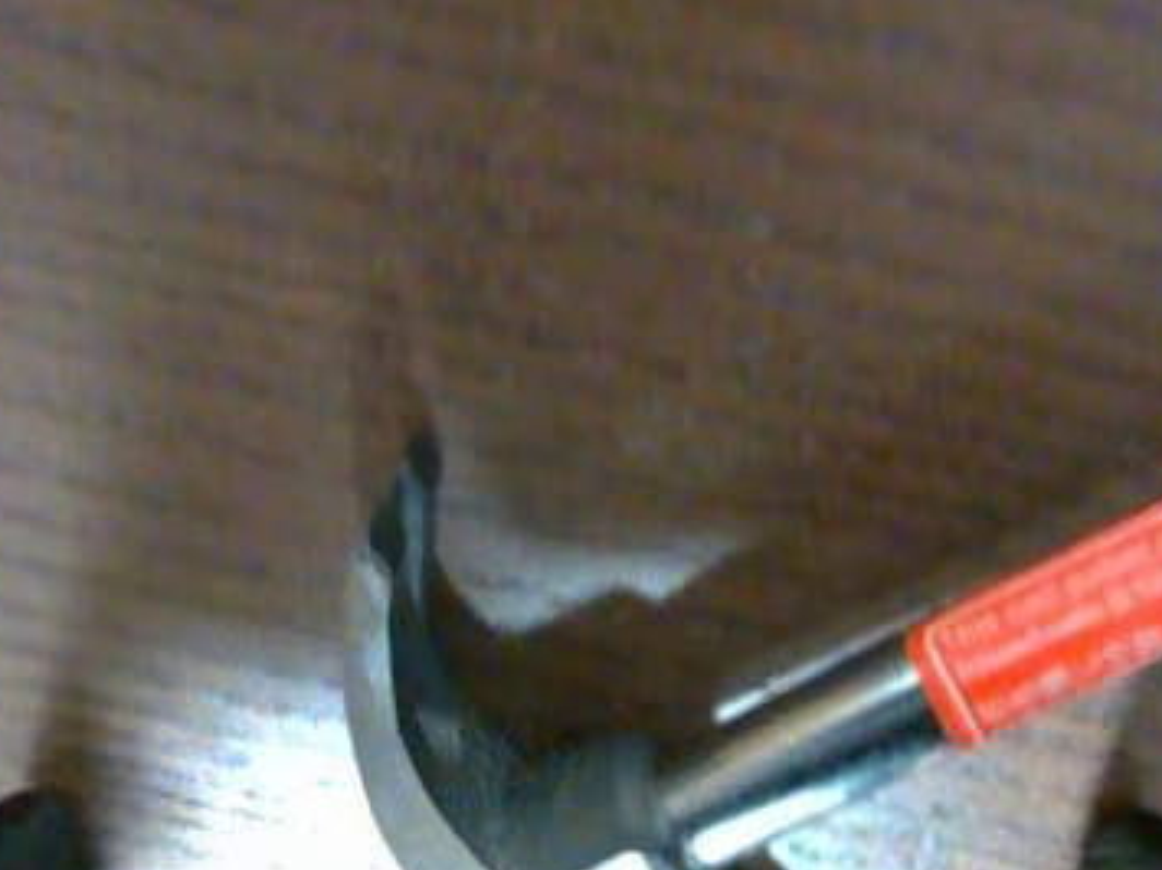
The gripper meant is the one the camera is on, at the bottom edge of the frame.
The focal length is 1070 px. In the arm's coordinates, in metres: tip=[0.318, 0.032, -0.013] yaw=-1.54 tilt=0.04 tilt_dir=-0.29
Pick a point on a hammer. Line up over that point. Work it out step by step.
Hammer: pixel (613, 793)
Going straight down, the gripper lands at: (576, 859)
Offset right in the picture ≈ 0.002 m
Offset up in the picture ≈ 0.016 m
Picture right, in the arm's axes = (cos(yaw), sin(yaw)) = (cos(-1.54), sin(-1.54)) = (0.031, -1.000)
Picture up, in the arm's axes = (-sin(yaw), cos(yaw)) = (1.000, 0.031)
Move = offset right × picture right + offset up × picture up = 0.002 × (0.031, -1.000) + 0.016 × (1.000, 0.031) = (0.016, -0.002) m
New position = tip + move = (0.318, 0.032) + (0.016, -0.002) = (0.334, 0.030) m
Distance to move = √(0.016² + (-0.002)²) = 0.016 m
Lined up before moving (within 0.02 m)? 0.016 < 0.02, so yes
